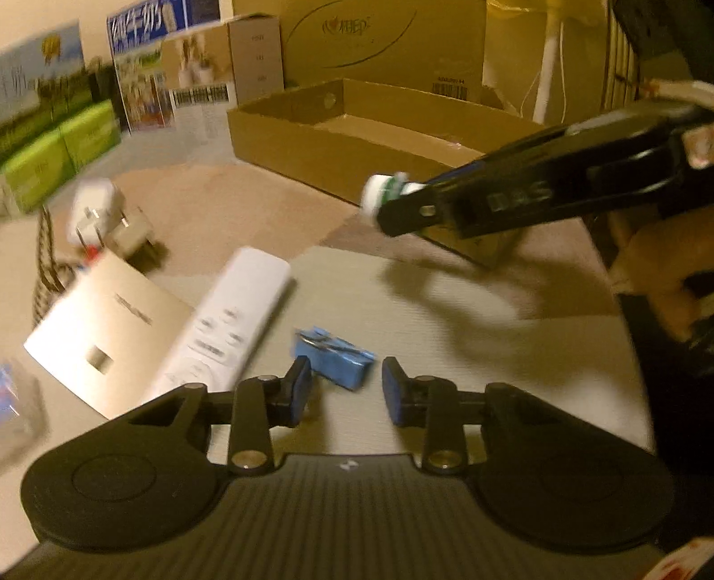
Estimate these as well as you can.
the point at (272, 395) range from camera = 4.0 inches
the point at (81, 408) range from camera = 5.7 inches
the point at (576, 256) range from camera = 9.6 inches
the point at (338, 461) range from camera = 2.4 inches
the point at (372, 167) range from camera = 9.7 inches
the point at (317, 216) range from camera = 10.9 inches
camera range to the point at (464, 106) = 14.0 inches
